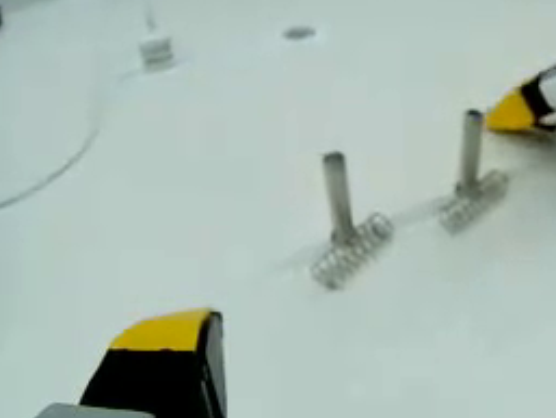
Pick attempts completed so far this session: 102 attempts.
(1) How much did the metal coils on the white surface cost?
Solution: I can't tell what the coils cost from a photo.
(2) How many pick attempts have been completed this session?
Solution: 102 attempts
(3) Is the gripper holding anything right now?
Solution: No, its yellow-tipped fingers are wide apart and nothing is gripped between them.
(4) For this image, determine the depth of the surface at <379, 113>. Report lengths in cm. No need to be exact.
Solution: 36 cm
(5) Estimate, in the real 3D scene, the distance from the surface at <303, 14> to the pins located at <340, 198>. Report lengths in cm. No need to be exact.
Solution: 42 cm
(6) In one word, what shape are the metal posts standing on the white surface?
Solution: Cylindrical
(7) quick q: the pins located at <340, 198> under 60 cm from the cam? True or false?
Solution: true
